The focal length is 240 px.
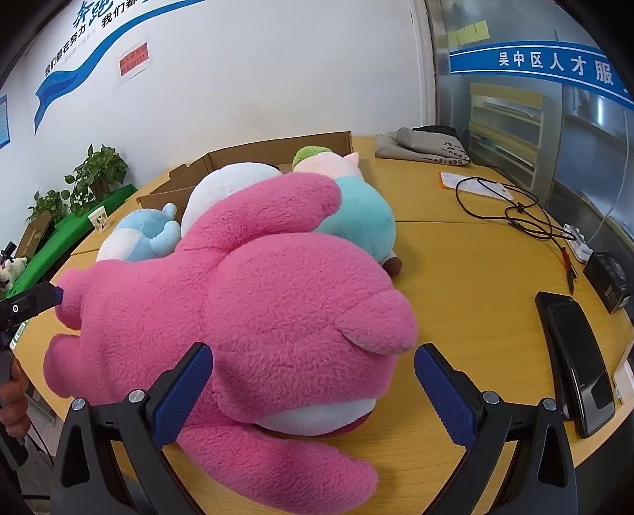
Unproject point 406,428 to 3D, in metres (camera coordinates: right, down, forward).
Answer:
(0.069, 0.116, 0.145)

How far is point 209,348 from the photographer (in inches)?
4.09

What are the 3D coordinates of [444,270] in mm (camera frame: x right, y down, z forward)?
(158, -3, 264)

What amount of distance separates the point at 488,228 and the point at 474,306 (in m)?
0.187

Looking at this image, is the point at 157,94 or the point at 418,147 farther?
the point at 157,94

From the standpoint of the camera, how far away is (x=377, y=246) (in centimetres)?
23.8

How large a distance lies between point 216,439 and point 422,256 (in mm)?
291

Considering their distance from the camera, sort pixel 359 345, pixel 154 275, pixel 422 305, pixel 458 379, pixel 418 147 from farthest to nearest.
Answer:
1. pixel 418 147
2. pixel 422 305
3. pixel 154 275
4. pixel 359 345
5. pixel 458 379

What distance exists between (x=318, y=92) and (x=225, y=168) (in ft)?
2.746

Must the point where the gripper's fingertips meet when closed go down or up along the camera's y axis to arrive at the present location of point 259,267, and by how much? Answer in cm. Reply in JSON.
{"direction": "up", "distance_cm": 3.9}

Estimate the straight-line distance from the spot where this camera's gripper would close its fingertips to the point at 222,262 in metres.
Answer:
0.074

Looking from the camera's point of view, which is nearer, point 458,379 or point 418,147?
point 458,379

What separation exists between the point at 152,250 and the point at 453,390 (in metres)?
0.348

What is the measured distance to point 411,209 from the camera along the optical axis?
38.4cm

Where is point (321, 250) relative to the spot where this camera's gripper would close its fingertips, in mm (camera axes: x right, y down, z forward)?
(3, -49, 6)

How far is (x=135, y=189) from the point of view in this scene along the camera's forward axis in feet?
3.709

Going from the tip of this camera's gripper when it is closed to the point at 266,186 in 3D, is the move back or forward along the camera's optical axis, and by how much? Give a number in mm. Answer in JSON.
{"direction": "forward", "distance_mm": 40}

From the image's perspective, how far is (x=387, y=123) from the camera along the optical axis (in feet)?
2.854

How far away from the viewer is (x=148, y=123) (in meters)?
0.873

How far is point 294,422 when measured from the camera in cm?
11.7

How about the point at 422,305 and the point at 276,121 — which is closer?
the point at 422,305

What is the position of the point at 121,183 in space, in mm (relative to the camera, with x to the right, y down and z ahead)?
(-1155, -537, 1041)

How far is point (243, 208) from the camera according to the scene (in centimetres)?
16.1

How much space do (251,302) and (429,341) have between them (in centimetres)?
16.6

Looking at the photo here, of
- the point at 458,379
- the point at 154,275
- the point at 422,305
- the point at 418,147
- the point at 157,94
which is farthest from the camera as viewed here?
the point at 157,94

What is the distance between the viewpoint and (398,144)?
63.9 cm

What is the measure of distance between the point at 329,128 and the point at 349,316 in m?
1.030
